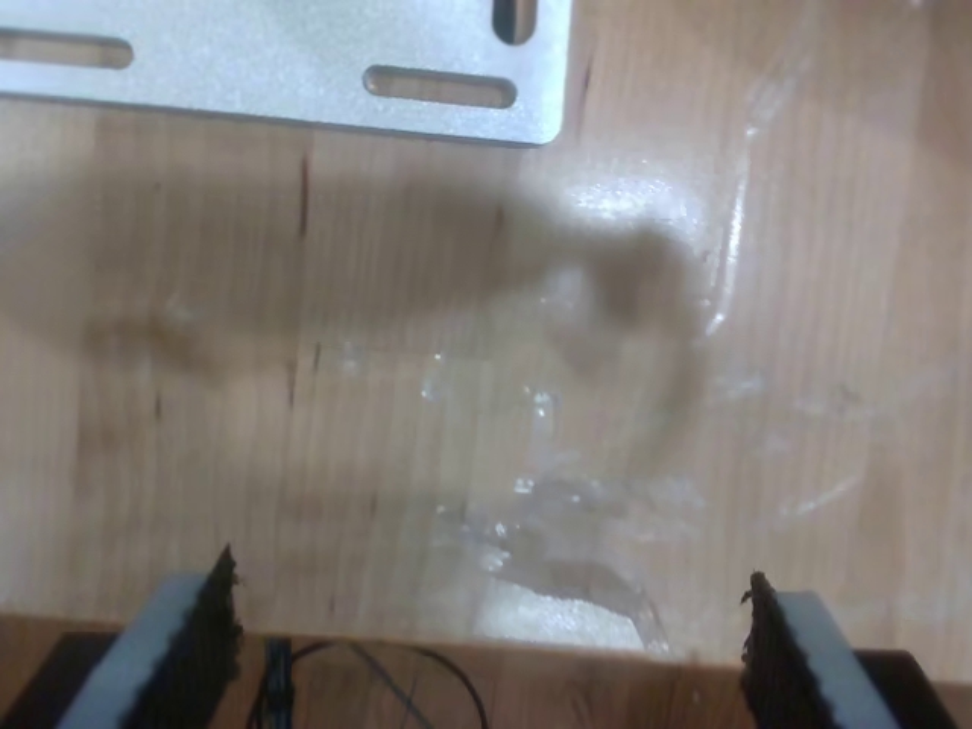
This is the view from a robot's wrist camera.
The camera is 20.5 centimetres above the table.
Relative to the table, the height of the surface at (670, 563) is 0.0 centimetres.
